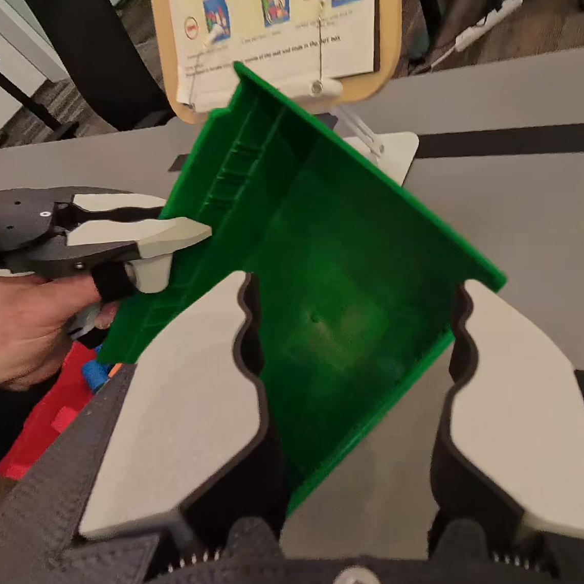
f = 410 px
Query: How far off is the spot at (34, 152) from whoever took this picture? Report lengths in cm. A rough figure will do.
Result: 150 cm
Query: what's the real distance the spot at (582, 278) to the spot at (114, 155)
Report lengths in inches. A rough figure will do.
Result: 43 in
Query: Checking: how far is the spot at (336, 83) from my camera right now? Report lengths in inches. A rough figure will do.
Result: 16 in
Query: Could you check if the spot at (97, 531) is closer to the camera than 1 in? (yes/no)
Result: no
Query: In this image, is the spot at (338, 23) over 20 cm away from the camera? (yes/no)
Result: yes
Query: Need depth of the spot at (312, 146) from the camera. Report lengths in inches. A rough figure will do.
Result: 13 in
